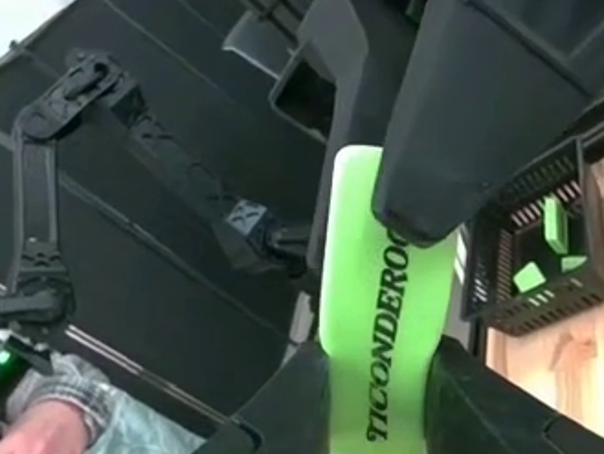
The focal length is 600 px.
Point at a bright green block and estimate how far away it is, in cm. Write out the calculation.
Pixel: (388, 276)
Endpoints: (321, 299), (447, 313)
Span in the image = √((447 − 321)² + (313 − 299)²) = 127 px
True span ≈ 2.0 cm
Distance = focal length × true span / span in the image = 600 × 2.0 / 127 = 9.4 cm
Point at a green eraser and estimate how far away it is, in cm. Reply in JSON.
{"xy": [555, 210], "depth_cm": 50.9}
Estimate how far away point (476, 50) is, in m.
0.087
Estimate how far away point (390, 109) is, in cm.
12.6
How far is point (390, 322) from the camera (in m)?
0.096
